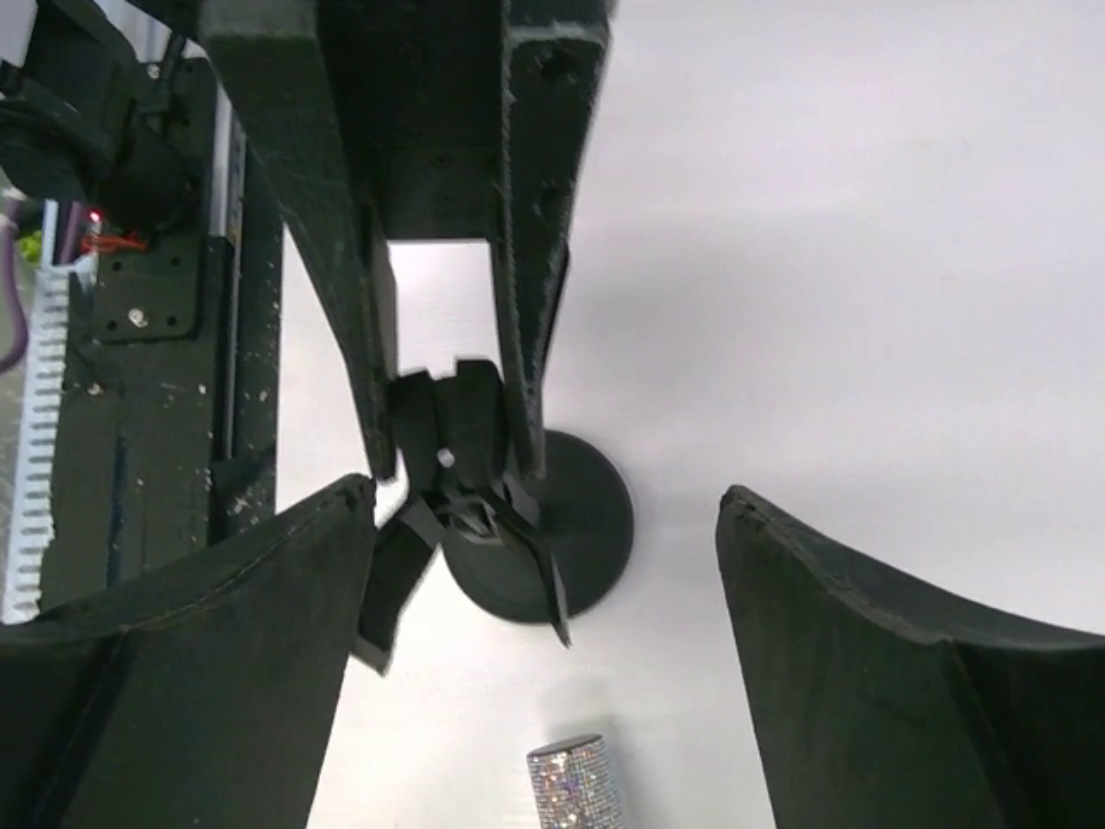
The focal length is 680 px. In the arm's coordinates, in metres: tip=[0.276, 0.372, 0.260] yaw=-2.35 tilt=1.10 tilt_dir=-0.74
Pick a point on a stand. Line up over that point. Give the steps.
Stand: pixel (579, 518)
Spot straight below the gripper: (573, 538)
Gap right in the image ≈ 0.003 m
Gap up in the image ≈ 0.011 m
Image right, in the arm's axes = (cos(yaw), sin(yaw)) = (cos(-2.35), sin(-2.35)) = (-0.703, -0.711)
Image up, in the arm's axes = (-sin(yaw), cos(yaw)) = (0.711, -0.703)
Move = gap right * image right + gap up * image up = 0.003 * (-0.703, -0.711) + 0.011 * (0.711, -0.703) = (0.006, -0.010) m
New position = tip + move = (0.276, 0.372) + (0.006, -0.010) = (0.282, 0.362) m
Distance to move = sqrt(0.006^2 + (-0.010)^2) = 0.012 m
Lined up before moving (within 0.02 m)? 0.012 < 0.02, so yes
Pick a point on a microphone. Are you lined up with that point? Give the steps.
Microphone: pixel (575, 781)
Spot straight below the gripper: (573, 538)
Gap right in the image ≈ 0.003 m
Gap up in the image ≈ -0.110 m
Image right, in the arm's axes = (cos(yaw), sin(yaw)) = (cos(-2.35), sin(-2.35)) = (-0.703, -0.711)
Image up, in the arm's axes = (-sin(yaw), cos(yaw)) = (0.711, -0.703)
Move = gap right * image right + gap up * image up = 0.003 * (-0.703, -0.711) + (-0.110) * (0.711, -0.703) = (-0.080, 0.075) m
New position = tip + move = (0.276, 0.372) + (-0.080, 0.075) = (0.196, 0.447) m
Distance to move = sqrt((-0.080)^2 + 0.075^2) = 0.110 m
Lined up (within 0.02 m)? 0.110 >= 0.02, so no
